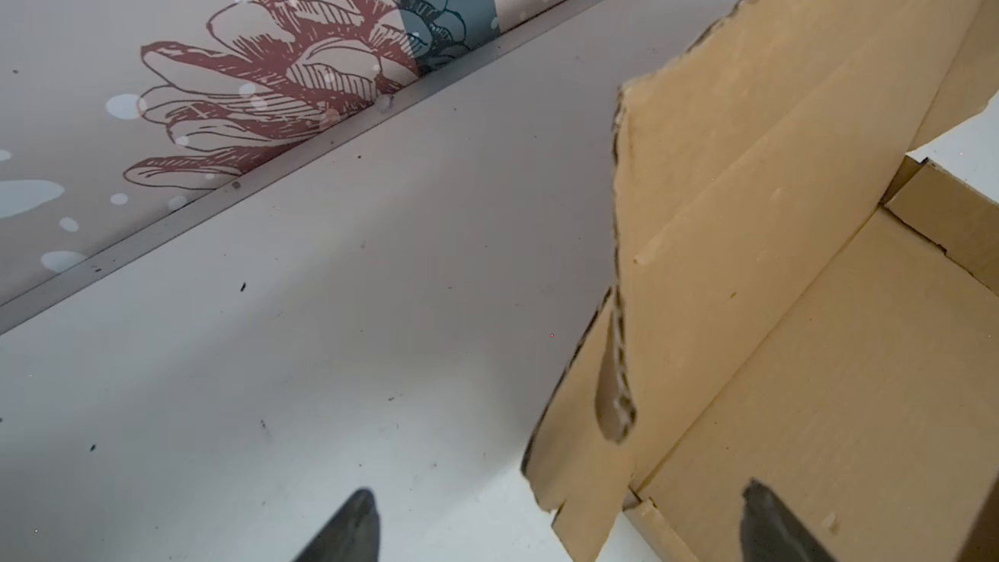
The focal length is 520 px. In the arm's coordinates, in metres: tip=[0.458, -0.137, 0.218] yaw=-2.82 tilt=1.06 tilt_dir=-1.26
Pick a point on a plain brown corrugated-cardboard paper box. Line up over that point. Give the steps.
Plain brown corrugated-cardboard paper box: at (847, 338)
Going straight down, the gripper lands at: (548, 560)
Error right in the picture ≈ 0.192 m
Error up in the picture ≈ 0.111 m
Picture right, in the arm's axes = (cos(yaw), sin(yaw)) = (cos(-2.82), sin(-2.82)) = (-0.949, -0.316)
Picture up, in the arm's axes = (-sin(yaw), cos(yaw)) = (0.316, -0.949)
Move = error right · picture right + error up · picture up = 0.192 · (-0.949, -0.316) + 0.111 · (0.316, -0.949) = (-0.147, -0.166) m
Target = tip + move = (0.458, -0.137) + (-0.147, -0.166) = (0.311, -0.303) m
Distance to move = √((-0.147)² + (-0.166)²) = 0.222 m
Lined up to begin with (within 0.02 m)? 0.222 ≥ 0.02, so no
